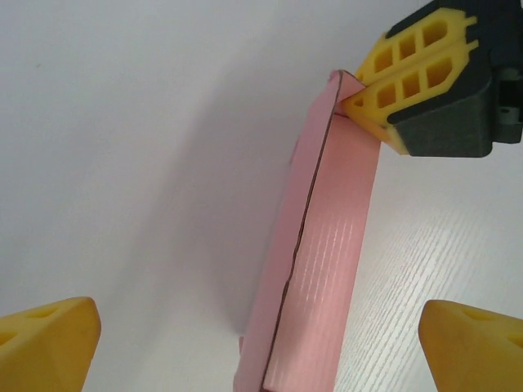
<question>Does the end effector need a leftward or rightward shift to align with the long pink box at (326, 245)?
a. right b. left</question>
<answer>a</answer>
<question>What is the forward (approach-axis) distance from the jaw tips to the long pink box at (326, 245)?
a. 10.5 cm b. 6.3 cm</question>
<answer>b</answer>
